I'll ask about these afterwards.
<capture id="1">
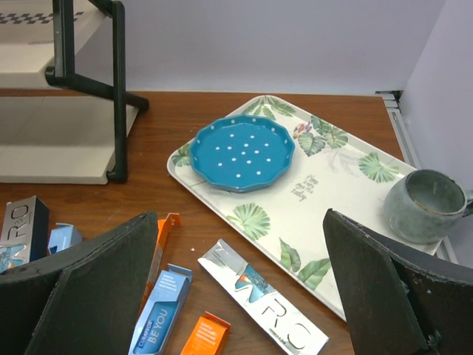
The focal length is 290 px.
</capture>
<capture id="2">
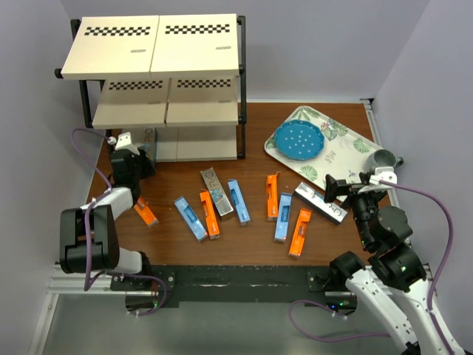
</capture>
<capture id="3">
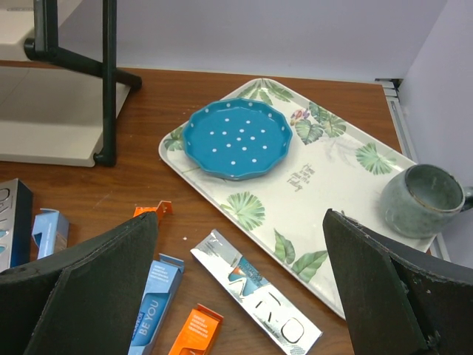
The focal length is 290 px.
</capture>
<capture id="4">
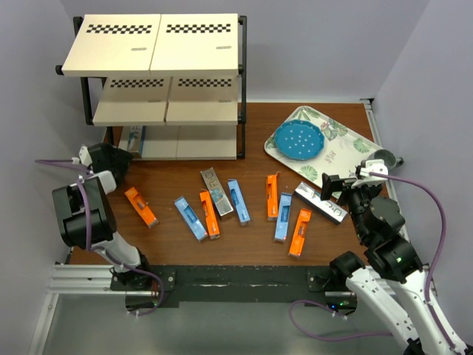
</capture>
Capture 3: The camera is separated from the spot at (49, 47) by 34 centimetres.
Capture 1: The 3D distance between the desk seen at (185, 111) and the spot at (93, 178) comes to 25 centimetres.
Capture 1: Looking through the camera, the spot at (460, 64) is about 50 centimetres away.
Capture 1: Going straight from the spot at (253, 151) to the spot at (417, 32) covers 43 centimetres.
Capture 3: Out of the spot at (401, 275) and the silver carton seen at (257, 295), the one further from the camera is the silver carton seen at (257, 295).
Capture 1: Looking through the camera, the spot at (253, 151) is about 56 centimetres away.
